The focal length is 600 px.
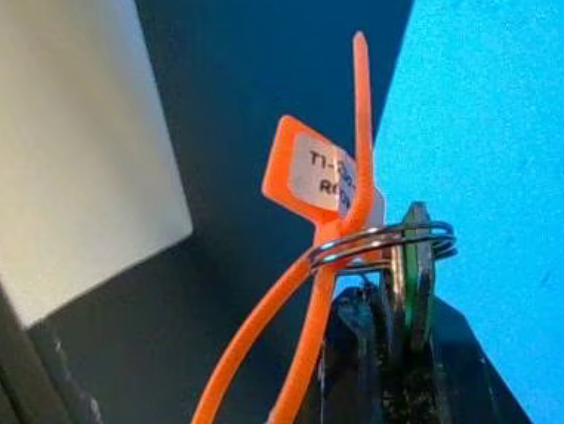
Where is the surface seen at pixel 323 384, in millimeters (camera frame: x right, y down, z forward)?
(6, 23, 78)

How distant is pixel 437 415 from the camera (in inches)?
2.76

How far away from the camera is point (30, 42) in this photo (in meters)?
0.91

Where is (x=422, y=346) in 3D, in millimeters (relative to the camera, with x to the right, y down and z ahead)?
(19, 18, 79)

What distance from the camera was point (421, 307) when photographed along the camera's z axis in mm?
80

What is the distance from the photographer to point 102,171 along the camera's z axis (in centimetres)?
88.0

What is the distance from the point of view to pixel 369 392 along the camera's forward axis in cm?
7.4

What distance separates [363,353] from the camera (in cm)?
8.0

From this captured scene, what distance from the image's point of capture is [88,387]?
2.767 ft

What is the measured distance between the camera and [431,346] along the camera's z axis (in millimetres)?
80

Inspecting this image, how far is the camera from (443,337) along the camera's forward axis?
0.08 meters

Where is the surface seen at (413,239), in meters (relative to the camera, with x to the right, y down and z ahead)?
(0.018, 0.004, 0.082)
